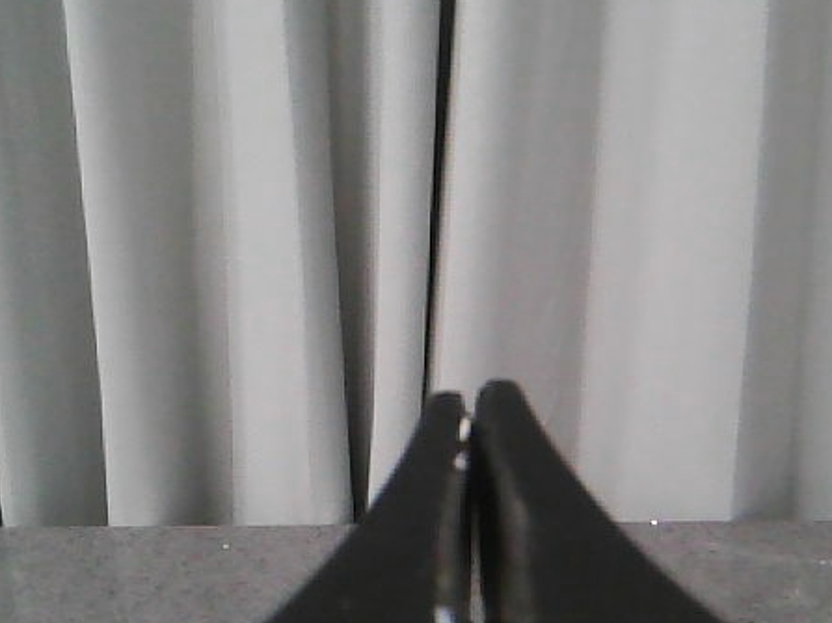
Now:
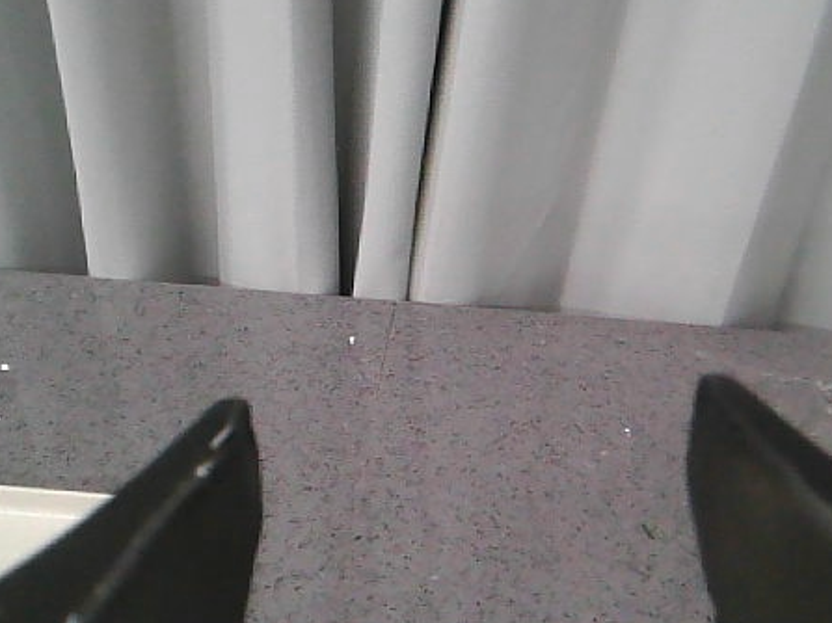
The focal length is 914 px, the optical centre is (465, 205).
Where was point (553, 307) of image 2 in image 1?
hidden
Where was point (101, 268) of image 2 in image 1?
[120, 515]
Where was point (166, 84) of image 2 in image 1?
[189, 326]
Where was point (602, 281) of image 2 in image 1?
[609, 488]
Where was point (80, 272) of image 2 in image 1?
[101, 523]
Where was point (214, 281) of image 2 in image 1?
[230, 520]
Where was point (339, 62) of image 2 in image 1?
[344, 288]
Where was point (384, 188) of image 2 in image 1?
[390, 403]
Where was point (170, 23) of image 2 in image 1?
[194, 270]
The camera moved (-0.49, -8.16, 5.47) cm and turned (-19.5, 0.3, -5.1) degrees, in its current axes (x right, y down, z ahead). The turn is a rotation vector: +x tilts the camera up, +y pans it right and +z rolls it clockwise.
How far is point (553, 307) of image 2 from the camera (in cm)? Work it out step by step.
Same point in image 1: hidden, so can't triangulate
Depth by eye ≈ 73.9 cm
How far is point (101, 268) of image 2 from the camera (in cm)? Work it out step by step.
Same point in image 1: (120, 515)
Lens distortion: small
Corrected for the turn = (120, 515) rotated by (19.5, -0.3, 5.1) degrees = (120, 163)
Shift in y = 163 − 268 = -105 px
Pixels from centre = 163 − 205 = -42 px
Depth = (focal length × move down − pixels from centre × move ahead) ÷ shift = (914 × (-8.16) − (-42) × 5.47) ÷ (-105) = (-7458.24 − (-229.74)) ÷ (-105) = -7228.5 ÷ (-105) = 68.8 cm
